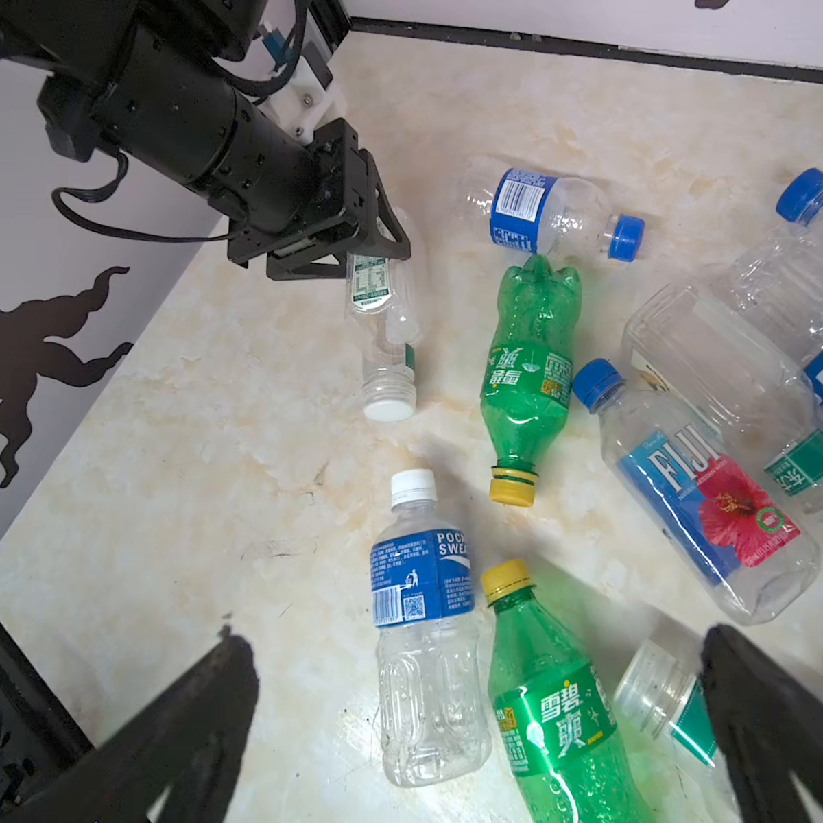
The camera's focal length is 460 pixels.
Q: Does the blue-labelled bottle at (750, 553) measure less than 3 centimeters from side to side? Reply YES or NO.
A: NO
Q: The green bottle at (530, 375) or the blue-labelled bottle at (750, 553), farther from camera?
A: The green bottle
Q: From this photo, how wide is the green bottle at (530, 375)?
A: 5.7 centimeters
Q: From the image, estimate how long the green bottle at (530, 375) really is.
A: 16.5 centimeters
